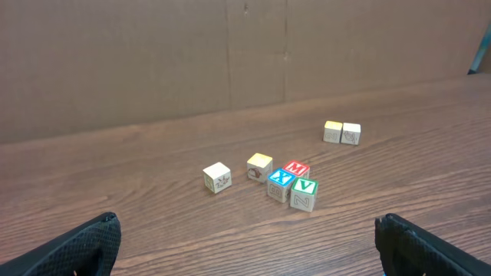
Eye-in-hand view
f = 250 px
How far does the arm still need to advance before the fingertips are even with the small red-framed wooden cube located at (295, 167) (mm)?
Around 238 millimetres
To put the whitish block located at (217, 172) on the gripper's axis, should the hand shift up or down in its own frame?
Down
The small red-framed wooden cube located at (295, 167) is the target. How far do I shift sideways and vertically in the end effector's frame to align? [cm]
7.2 centimetres right, 12.6 centimetres down
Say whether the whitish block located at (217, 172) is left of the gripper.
Yes
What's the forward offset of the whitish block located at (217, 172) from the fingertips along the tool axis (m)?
Around 0.233 metres
